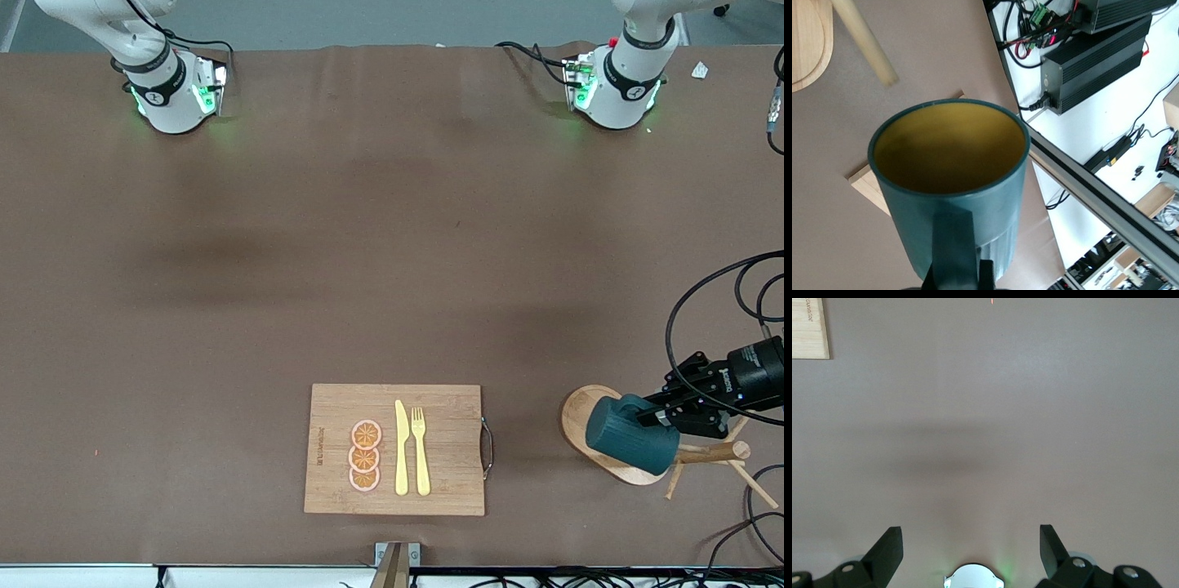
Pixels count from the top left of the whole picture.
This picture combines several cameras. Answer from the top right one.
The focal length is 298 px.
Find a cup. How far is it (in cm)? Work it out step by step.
Location: (951, 164)
Edges: (930, 103), (1001, 275)
Size in pixels = √((1001 − 930)² + (275 − 103)²) = 186 px
Physical size ≈ 11.0 cm
Distance from the camera = focal length × physical size / size in pixels = 298 × 11.0 / 186 = 17.6 cm
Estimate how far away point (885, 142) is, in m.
0.161
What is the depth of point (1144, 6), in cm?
56.0
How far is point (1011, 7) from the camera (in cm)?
45.8
